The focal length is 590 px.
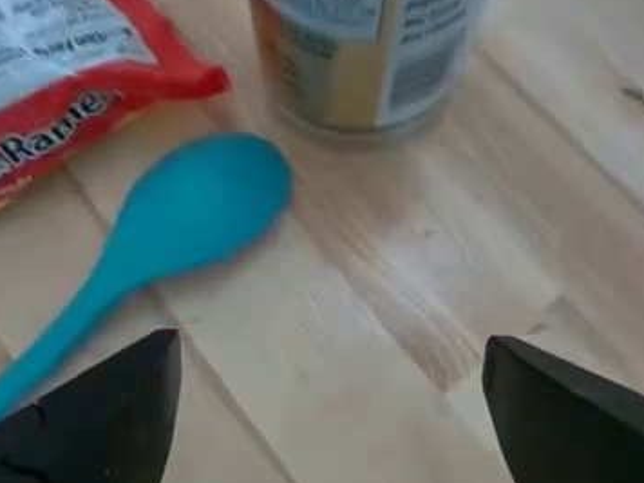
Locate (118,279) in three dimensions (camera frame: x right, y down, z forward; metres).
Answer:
(-0.054, 0.010, 0.151)

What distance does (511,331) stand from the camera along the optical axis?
6.32 inches

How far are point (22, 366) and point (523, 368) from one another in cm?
12.5

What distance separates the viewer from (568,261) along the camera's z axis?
0.166m

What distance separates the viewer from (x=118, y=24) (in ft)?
0.518

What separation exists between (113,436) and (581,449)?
0.061 meters

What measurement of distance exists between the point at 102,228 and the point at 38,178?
27 mm

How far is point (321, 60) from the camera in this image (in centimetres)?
13.5

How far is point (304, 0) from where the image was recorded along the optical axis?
117 millimetres

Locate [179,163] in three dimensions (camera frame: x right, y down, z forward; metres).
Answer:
(-0.040, -0.022, 0.163)

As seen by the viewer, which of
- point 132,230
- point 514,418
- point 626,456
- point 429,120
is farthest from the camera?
point 429,120

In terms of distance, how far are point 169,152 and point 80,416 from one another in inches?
4.38

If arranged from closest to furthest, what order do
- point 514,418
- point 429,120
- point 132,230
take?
point 514,418 < point 132,230 < point 429,120

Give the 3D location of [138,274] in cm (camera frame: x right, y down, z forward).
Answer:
(-4.8, 0.9, 15.1)

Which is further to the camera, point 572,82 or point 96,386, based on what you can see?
point 572,82

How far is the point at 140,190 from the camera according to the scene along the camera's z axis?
15.8 centimetres

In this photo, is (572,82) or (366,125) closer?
(366,125)

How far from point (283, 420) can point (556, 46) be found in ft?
0.454

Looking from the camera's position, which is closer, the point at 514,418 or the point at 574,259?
the point at 514,418

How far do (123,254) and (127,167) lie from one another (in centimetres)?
3.4

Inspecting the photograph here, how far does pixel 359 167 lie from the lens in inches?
6.88

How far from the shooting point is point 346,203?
0.562 feet

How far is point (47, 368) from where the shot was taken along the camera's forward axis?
0.150 meters
